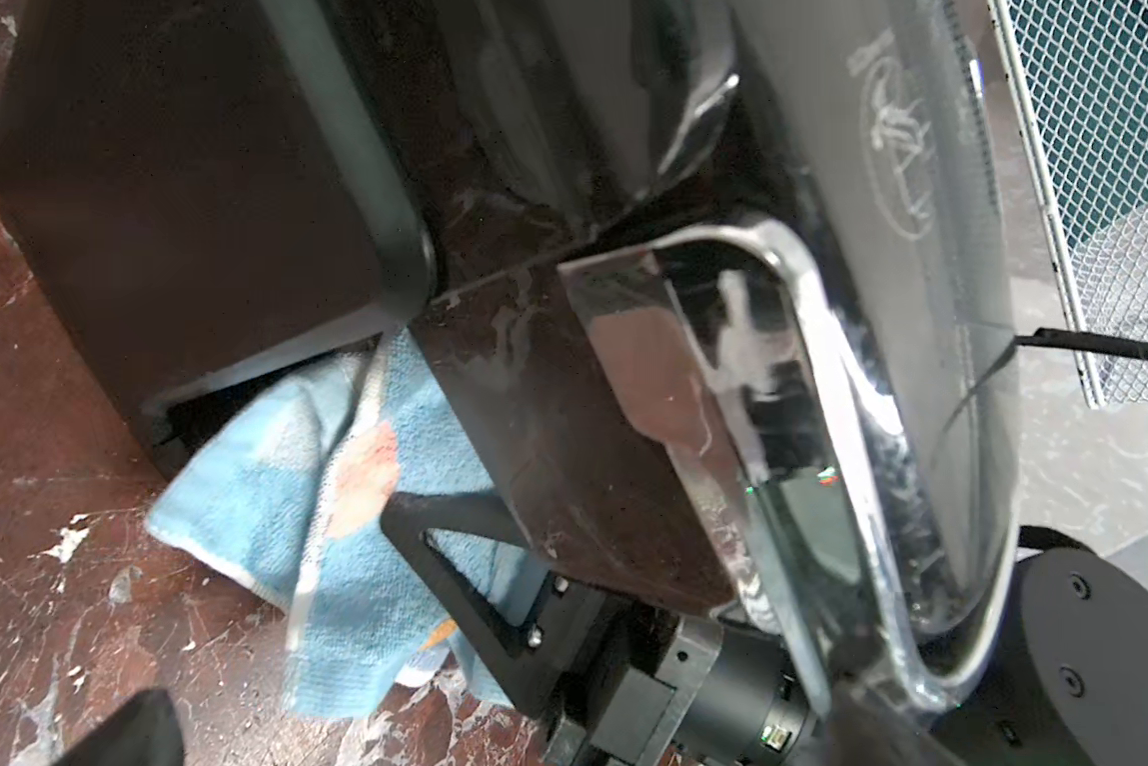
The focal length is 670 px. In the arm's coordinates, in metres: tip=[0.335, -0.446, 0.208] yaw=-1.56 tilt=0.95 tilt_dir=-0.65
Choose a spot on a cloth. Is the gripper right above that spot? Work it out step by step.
Cloth: pixel (275, 504)
Where the gripper would land: (147, 592)
Offset right in the picture ≈ 0.024 m
Offset up in the picture ≈ 0.028 m
Picture right, in the arm's axes = (cos(yaw), sin(yaw)) = (cos(-1.56), sin(-1.56)) = (0.011, -1.000)
Picture up, in the arm's axes = (-sin(yaw), cos(yaw)) = (1.000, 0.011)
Move = offset right × picture right + offset up × picture up = 0.024 × (0.011, -1.000) + 0.028 × (1.000, 0.011) = (0.028, -0.024) m
Goal = tip + move = (0.335, -0.446) + (0.028, -0.024) = (0.363, -0.470) m
Length of the move = √(0.028² + (-0.024)²) = 0.037 m
Lined up (within 0.02 m)? 0.037 ≥ 0.02, so no
